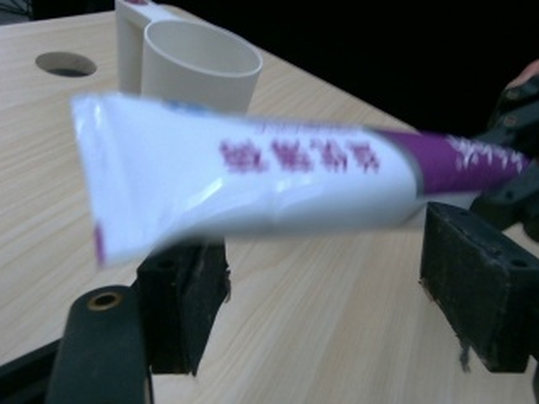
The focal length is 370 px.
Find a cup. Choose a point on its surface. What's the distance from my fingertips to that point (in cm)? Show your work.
Where the fingertips would meet: pixel (327, 226), depth ≈ 11.4 cm
Cup: pixel (165, 68), depth ≈ 20.7 cm
Ahead = object depth − fingertip depth = 20.7 − 11.4 = 9.3 cm
Right of the fingertips ≈ -8.4 cm
Down from the fingertips ≈ -8.4 cm
Total distance = √(ahead² + right² + down²) = √(9.3² + (-8.4)² + (-8.4)²) = 15.1 cm
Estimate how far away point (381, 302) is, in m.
0.256
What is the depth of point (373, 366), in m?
0.218
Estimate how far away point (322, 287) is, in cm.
24.9
